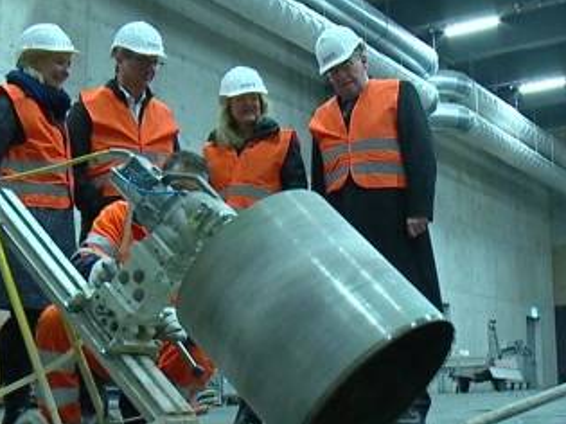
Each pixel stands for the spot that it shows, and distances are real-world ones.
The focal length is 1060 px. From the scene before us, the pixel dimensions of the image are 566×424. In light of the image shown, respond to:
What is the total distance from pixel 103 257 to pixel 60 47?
943 mm

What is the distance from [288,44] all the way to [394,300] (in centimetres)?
907

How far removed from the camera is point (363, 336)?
1.59 meters

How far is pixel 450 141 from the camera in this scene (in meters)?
14.1

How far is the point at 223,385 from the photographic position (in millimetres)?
7992

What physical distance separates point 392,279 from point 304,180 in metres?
1.87

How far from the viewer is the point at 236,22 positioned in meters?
9.53

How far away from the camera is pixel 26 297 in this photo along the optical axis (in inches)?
120

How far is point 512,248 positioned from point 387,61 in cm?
711

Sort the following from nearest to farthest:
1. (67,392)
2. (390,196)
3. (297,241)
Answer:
(297,241)
(67,392)
(390,196)

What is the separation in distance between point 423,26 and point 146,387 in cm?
918

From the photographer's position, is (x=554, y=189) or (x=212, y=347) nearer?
(x=212, y=347)

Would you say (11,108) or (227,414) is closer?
(11,108)

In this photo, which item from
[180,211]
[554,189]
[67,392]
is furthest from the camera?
[554,189]

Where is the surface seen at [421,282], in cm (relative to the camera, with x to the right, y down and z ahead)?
(44, 23, 340)

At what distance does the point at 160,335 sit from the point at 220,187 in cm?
120

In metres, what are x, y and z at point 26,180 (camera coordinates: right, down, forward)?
(-0.75, -0.09, 3.11)

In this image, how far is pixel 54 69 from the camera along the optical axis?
332cm

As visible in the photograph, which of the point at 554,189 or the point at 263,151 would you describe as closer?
the point at 263,151

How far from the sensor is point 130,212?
88.7 inches

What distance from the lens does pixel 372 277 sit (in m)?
1.67

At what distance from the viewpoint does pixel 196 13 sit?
8.92 m

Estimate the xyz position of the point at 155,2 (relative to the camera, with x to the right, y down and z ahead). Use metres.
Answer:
(-1.00, -1.65, 8.42)
